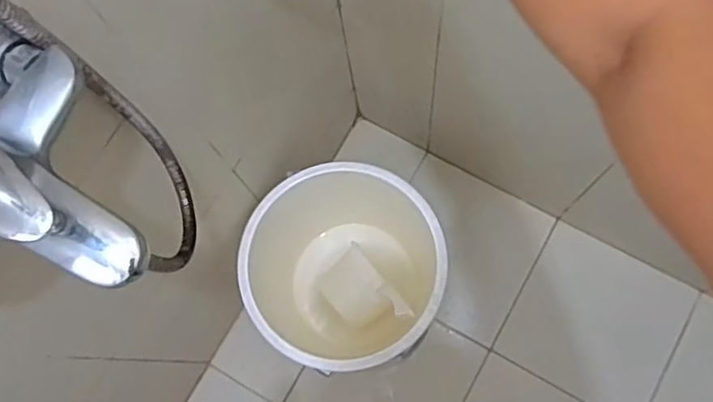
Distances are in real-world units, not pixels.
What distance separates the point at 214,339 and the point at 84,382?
436 mm

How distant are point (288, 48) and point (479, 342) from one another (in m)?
0.703

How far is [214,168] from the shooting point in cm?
86.5

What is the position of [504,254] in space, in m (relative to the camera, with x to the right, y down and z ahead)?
(0.295, 0.106, 1.281)

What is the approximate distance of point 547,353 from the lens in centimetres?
125.1

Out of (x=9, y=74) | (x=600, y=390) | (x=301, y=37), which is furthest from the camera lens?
(x=600, y=390)

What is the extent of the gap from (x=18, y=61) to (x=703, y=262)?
418 mm

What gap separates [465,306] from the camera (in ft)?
4.231

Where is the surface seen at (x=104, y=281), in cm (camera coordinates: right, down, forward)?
(-15.6, 5.0, 39.7)

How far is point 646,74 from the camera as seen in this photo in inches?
10.77

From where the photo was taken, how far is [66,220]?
0.392 m

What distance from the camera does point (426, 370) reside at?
1.278 metres

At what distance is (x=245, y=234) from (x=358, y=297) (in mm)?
308

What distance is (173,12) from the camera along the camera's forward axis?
60.2 centimetres

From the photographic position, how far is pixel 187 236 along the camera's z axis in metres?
0.661

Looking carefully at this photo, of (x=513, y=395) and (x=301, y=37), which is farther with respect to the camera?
(x=513, y=395)

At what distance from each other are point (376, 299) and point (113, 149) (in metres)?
0.711

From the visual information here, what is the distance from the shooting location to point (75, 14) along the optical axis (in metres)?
0.492

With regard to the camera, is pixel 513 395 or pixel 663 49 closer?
pixel 663 49

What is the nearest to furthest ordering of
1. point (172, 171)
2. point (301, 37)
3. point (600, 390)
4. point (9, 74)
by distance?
point (9, 74)
point (172, 171)
point (301, 37)
point (600, 390)

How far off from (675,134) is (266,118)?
74.5 centimetres

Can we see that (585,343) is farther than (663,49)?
Yes

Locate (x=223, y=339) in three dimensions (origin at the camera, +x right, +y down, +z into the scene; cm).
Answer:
(-26.9, 28.1, 129.6)
